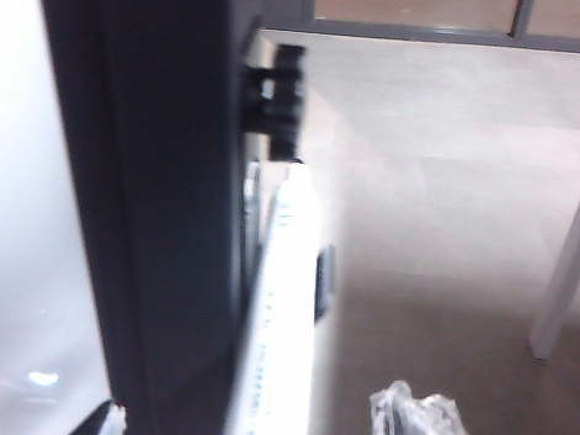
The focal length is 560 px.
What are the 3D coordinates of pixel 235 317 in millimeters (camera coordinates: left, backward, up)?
(12, -123, -22)

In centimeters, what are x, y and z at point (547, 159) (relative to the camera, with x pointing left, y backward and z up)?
(-92.7, -199.7, 20.9)

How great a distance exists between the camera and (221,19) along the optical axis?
8.1 cm

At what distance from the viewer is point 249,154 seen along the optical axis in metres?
0.110

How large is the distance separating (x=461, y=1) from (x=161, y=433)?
9.692ft

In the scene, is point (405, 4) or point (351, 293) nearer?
point (351, 293)

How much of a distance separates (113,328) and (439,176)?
1.833 m

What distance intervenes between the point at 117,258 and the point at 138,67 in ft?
0.163

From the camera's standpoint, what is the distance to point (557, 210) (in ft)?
5.728

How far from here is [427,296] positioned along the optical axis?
55.93 inches

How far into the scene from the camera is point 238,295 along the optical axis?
121 millimetres

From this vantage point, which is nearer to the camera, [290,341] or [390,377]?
[290,341]

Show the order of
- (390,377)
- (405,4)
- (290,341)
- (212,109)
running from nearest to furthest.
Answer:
(212,109), (290,341), (390,377), (405,4)

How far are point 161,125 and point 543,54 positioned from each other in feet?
10.677

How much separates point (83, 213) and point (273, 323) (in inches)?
1.86

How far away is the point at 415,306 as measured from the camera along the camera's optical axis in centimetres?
139.1

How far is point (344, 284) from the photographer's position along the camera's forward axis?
4.741 feet

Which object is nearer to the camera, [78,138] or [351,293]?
[78,138]

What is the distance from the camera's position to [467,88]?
8.261 feet

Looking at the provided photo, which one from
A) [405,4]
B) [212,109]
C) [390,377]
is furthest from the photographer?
[405,4]

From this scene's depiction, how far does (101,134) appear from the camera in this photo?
0.106 meters

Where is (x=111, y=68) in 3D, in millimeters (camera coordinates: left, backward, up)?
(30, -94, 25)

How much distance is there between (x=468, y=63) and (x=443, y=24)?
240 millimetres
